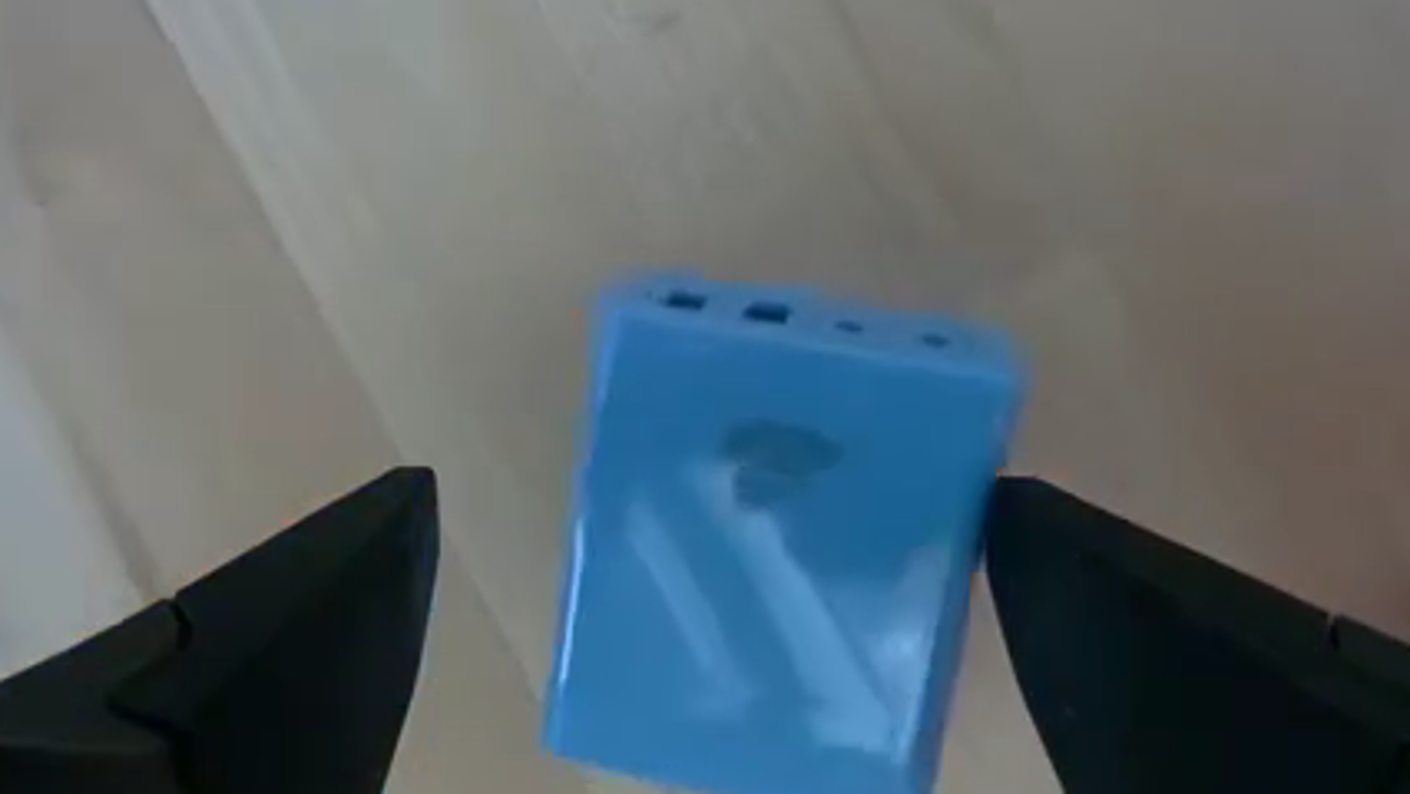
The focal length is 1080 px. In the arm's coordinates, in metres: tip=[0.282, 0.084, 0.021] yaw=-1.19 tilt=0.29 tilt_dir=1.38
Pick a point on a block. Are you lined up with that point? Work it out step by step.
Block: pixel (802, 418)
Where the gripper would land: (707, 518)
Offset right in the picture ≈ 0.009 m
Offset up in the picture ≈ 0.012 m
Picture right, in the arm's axes = (cos(yaw), sin(yaw)) = (cos(-1.19), sin(-1.19)) = (0.372, -0.928)
Picture up, in the arm's axes = (-sin(yaw), cos(yaw)) = (0.928, 0.372)
Move = offset right * picture right + offset up * picture up = 0.009 * (0.372, -0.928) + 0.012 * (0.928, 0.372) = (0.014, -0.004) m
New position = tip + move = (0.282, 0.084) + (0.014, -0.004) = (0.296, 0.080) m
Distance to move = sqrt(0.014^2 + (-0.004)^2) = 0.015 m
Lined up (within 0.02 m)? 0.015 < 0.02, so yes
